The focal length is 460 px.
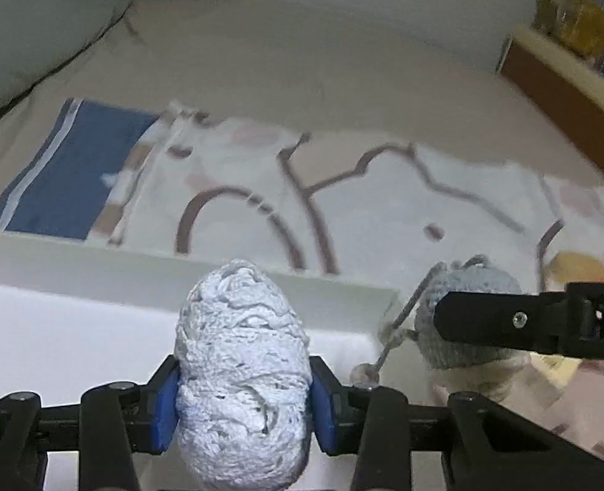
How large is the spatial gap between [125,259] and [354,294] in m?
0.15

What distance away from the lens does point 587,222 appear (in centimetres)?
50.7

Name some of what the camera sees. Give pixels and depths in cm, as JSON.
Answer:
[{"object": "crocheted toy", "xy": [476, 279], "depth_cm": 17.3}, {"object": "white speckled yarn ball", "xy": [241, 377], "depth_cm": 11.9}, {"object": "white box", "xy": [149, 270], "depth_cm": 27.1}]

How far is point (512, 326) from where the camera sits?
0.13 metres

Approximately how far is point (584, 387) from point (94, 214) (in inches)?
17.25

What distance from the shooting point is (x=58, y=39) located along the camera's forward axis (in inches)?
20.89

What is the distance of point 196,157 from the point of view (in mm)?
419

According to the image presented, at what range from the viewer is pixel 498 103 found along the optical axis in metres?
0.81

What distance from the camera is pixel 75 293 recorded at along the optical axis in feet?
0.90

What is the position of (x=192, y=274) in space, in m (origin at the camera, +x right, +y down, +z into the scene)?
(-0.067, 0.018, 0.276)

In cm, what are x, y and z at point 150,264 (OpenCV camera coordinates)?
(-9.2, 1.1, 26.9)

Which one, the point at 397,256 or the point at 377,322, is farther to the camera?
the point at 397,256

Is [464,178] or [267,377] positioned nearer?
[267,377]

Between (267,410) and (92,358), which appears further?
(92,358)

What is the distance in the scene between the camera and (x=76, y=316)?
10.61 inches

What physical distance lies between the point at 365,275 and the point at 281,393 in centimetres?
25.0

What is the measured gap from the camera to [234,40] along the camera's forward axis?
72.6 cm

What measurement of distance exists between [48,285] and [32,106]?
0.31m
